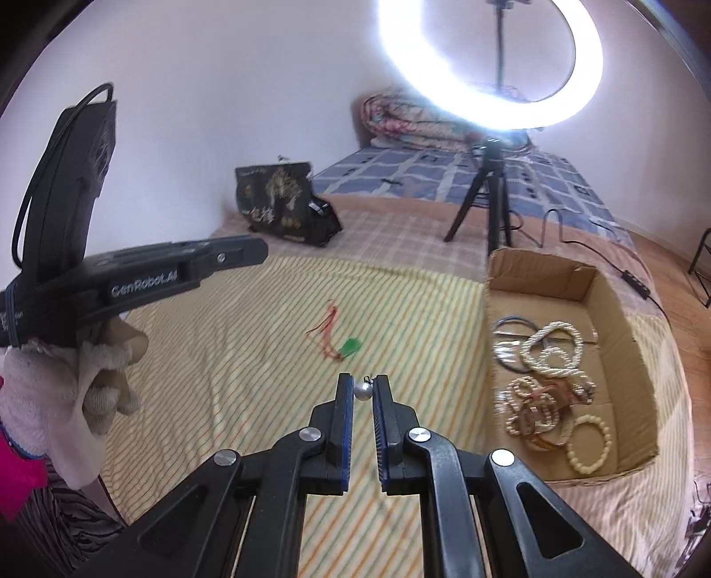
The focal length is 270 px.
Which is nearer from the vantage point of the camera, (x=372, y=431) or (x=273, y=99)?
(x=372, y=431)

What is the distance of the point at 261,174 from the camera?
17.58 inches

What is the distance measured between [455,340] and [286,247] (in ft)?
1.102

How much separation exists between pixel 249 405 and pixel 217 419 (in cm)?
4.1

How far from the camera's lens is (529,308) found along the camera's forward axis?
0.972 feet

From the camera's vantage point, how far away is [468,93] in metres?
0.217

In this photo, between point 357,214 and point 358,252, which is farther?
point 357,214

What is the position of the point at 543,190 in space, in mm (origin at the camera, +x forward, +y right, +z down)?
(627, 558, -357)

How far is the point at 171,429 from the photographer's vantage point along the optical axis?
24.4cm

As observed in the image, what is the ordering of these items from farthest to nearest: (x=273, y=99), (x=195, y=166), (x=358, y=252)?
(x=273, y=99) > (x=195, y=166) > (x=358, y=252)

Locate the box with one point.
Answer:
(631, 356)

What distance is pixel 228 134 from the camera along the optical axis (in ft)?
1.718

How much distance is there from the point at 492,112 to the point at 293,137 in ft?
2.282

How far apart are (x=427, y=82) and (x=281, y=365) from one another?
36.4 cm

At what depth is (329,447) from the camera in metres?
0.072

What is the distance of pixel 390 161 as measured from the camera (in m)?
0.871

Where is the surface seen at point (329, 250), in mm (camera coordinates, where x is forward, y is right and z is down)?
(451, -48, -99)

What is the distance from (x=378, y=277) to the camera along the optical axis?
38.1 centimetres
